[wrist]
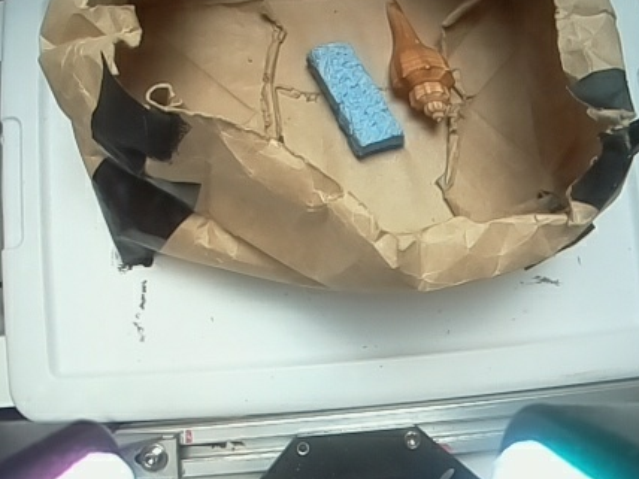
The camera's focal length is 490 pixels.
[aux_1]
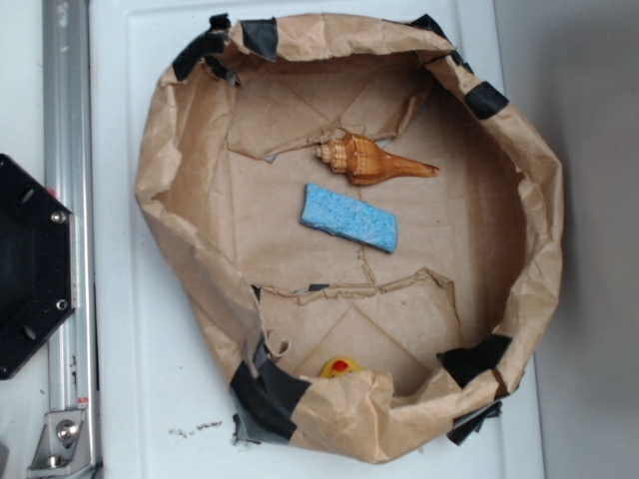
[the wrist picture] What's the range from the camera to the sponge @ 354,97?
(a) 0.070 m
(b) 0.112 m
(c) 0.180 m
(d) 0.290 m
(d) 0.290 m

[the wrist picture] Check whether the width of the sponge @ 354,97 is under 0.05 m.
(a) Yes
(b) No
(a) Yes

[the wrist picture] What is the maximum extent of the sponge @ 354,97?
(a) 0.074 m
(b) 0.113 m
(a) 0.074 m

